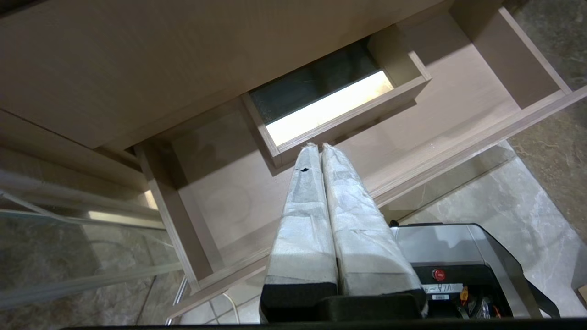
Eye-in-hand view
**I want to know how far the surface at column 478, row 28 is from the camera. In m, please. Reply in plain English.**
Looking through the camera, the surface at column 478, row 28 is about 0.746 metres away.

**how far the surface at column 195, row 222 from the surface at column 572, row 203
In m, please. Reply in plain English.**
Straight-line distance, the surface at column 195, row 222 to the surface at column 572, row 203: 1.102 metres.

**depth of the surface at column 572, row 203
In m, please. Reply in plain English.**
The distance between the lens and the surface at column 572, row 203 is 0.895 metres.

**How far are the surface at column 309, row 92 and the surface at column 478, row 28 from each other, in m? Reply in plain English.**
As the crow flies, the surface at column 309, row 92 to the surface at column 478, row 28 is 0.457 metres.

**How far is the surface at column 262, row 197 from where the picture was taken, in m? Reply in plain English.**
The estimated depth of the surface at column 262, row 197 from the camera is 0.705 metres.

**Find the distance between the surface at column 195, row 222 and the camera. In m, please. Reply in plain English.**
The estimated depth of the surface at column 195, row 222 from the camera is 0.687 metres.

